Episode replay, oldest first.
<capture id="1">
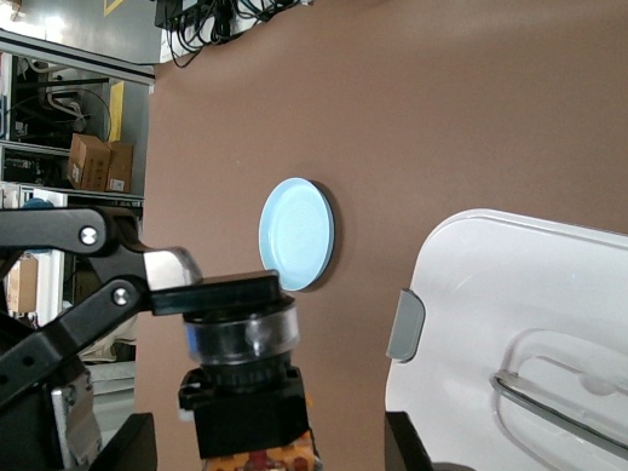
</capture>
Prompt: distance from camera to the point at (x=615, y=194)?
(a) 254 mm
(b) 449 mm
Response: (b) 449 mm

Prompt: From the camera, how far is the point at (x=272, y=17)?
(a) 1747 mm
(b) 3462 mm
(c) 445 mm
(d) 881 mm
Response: (d) 881 mm

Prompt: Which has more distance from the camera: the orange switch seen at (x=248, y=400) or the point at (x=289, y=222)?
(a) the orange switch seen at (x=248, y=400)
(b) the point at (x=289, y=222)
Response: (b) the point at (x=289, y=222)

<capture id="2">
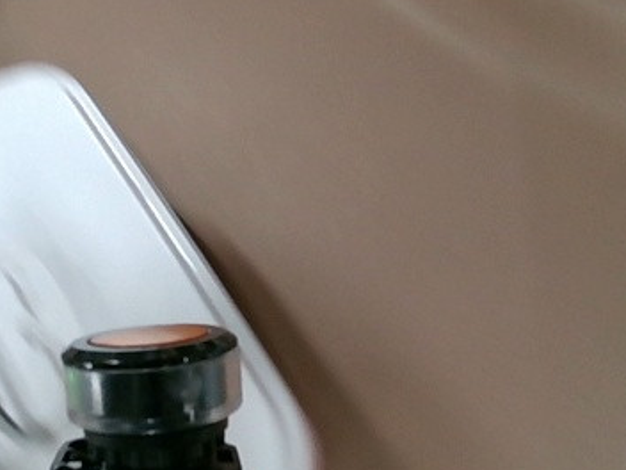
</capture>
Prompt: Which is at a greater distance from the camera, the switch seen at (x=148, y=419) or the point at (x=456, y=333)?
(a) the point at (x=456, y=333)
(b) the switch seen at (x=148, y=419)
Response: (a) the point at (x=456, y=333)

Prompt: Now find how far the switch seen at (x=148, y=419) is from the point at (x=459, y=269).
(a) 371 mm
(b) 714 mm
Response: (a) 371 mm

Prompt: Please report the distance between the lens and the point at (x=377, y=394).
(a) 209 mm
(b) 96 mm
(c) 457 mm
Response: (c) 457 mm

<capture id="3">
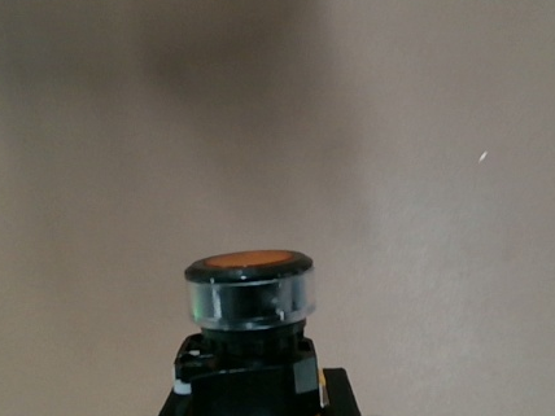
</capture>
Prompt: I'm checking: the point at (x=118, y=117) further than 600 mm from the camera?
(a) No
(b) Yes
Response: (a) No

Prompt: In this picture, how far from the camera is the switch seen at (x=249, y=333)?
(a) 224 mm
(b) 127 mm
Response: (b) 127 mm

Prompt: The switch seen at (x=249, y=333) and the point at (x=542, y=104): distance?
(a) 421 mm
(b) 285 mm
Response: (b) 285 mm

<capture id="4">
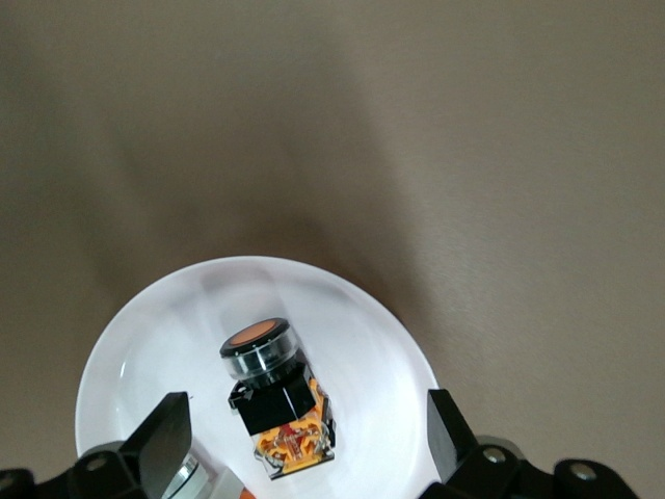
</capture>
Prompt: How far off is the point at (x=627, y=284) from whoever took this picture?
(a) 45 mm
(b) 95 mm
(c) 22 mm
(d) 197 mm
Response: (d) 197 mm

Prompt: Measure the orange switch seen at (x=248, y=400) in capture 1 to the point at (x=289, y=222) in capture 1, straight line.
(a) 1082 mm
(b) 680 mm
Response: (b) 680 mm

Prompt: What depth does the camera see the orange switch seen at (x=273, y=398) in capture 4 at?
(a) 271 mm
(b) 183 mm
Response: (b) 183 mm

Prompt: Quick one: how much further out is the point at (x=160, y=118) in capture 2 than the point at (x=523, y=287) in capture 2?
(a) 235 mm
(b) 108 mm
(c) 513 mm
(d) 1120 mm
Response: (b) 108 mm

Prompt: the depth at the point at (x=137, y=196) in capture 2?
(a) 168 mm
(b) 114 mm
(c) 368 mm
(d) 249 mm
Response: (c) 368 mm

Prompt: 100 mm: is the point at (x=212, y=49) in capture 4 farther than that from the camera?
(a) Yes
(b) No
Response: (a) Yes

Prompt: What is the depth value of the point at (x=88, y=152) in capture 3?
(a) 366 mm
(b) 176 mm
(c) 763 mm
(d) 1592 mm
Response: (a) 366 mm

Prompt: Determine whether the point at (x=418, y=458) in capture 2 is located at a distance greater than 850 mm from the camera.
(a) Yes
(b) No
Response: (b) No

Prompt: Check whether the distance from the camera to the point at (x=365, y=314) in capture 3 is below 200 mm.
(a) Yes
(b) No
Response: (b) No

